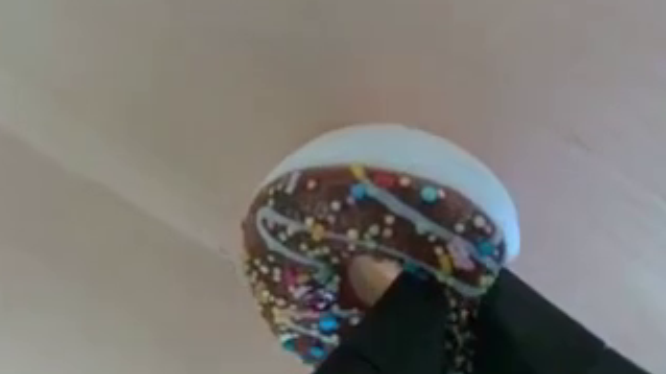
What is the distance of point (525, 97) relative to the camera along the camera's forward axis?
0.118m

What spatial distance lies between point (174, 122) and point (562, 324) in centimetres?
7.2

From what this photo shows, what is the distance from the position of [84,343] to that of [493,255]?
0.268 ft

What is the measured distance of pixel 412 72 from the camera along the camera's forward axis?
0.116m

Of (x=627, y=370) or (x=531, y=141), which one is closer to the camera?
(x=627, y=370)

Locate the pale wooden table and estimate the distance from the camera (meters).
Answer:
(32,51), 0.114 meters

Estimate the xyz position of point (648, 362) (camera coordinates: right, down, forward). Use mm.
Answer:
(67, 37, 138)

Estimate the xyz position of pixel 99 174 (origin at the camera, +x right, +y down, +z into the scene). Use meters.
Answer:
(-0.041, -0.002, 0.122)

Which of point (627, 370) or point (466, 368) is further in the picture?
point (466, 368)

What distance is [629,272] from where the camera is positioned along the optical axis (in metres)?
0.130

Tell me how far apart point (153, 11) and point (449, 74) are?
0.050 m

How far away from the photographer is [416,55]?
11.5 cm

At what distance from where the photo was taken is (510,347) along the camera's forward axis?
7.7cm

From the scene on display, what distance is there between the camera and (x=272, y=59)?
0.115m

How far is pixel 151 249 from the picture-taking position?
0.417ft

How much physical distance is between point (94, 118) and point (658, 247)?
10.7cm

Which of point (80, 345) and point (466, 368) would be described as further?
point (80, 345)

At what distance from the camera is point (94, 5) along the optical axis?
0.112m
